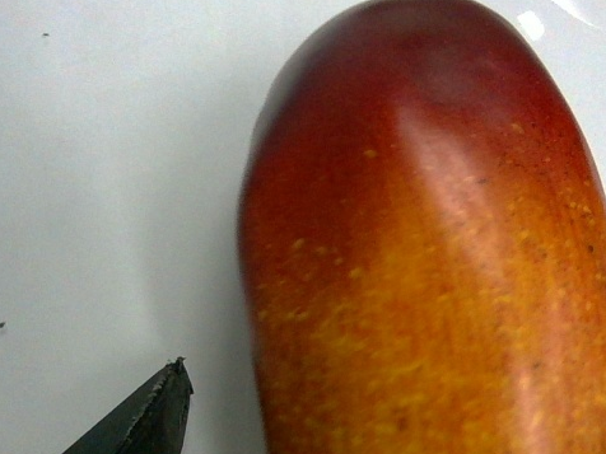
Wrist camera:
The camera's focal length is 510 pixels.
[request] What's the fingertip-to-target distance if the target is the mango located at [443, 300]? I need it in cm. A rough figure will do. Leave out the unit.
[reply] 4
